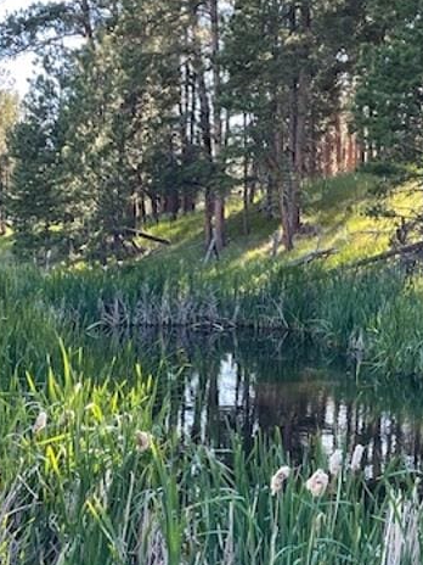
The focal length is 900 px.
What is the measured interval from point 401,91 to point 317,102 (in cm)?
810

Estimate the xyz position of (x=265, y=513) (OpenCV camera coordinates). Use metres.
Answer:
(0.22, 0.92, 3.56)

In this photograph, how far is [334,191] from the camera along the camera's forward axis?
23.3 metres

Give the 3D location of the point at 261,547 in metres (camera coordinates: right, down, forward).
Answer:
(0.19, 1.00, 3.35)

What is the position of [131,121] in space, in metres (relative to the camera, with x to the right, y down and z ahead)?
(-2.04, -4.13, 23.56)

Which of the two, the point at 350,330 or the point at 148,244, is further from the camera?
the point at 148,244

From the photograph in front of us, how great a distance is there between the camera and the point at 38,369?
6.22m

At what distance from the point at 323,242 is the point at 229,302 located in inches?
218

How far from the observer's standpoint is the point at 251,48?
19.6 m

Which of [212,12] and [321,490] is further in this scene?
[212,12]

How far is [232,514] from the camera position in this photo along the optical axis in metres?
3.32

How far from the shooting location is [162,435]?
4.85m

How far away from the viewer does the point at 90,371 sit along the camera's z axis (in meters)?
5.53

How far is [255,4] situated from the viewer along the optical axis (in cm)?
1909

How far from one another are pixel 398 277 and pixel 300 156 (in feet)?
24.2

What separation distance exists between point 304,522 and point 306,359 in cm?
933

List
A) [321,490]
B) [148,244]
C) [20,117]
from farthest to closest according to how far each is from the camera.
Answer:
[20,117]
[148,244]
[321,490]

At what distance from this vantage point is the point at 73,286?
1491 centimetres

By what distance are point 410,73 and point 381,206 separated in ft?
8.23

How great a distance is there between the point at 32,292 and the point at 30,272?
3637mm

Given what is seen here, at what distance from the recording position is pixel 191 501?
4143mm

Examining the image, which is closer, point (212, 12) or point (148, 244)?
point (212, 12)

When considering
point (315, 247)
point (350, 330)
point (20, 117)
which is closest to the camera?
point (350, 330)
